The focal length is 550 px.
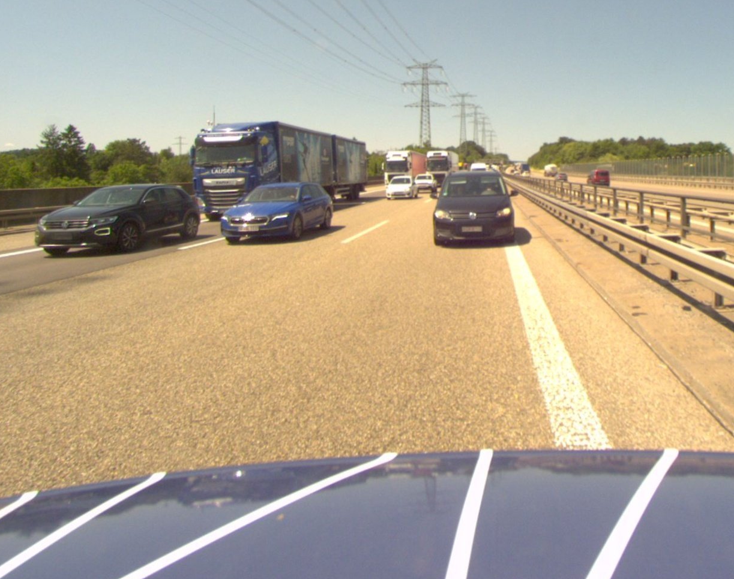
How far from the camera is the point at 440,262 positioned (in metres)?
10.3

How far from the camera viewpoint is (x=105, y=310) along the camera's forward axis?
27.6 feet

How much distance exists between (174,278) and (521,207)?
50.5 feet

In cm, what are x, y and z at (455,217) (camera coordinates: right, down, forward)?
(184, -143, 1103)

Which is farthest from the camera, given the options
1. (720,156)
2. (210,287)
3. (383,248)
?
(720,156)

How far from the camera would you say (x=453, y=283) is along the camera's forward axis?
848 cm

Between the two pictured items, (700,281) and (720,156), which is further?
(720,156)

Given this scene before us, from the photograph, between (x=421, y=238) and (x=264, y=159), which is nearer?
(x=421, y=238)

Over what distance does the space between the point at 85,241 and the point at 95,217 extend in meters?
0.61

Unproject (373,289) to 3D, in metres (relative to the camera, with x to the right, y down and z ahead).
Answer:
(0.16, -0.01, 8.37)

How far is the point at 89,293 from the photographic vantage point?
32.0 ft

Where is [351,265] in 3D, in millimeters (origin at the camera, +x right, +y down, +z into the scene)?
(-208, -468, 10708)

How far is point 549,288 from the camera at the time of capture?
25.0 feet

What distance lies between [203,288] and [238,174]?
12855 mm

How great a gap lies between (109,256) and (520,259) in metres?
9.55

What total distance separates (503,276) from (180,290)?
5027 millimetres

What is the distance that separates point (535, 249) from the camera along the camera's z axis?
11.3 meters

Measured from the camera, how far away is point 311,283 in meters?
9.23

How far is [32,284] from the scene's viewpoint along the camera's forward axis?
36.1 ft

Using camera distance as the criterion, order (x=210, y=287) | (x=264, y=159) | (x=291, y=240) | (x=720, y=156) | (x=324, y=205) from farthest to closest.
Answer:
(x=720, y=156)
(x=264, y=159)
(x=324, y=205)
(x=291, y=240)
(x=210, y=287)

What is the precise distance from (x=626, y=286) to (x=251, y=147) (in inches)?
725

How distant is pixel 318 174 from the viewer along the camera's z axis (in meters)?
28.2

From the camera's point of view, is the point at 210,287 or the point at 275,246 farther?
the point at 275,246
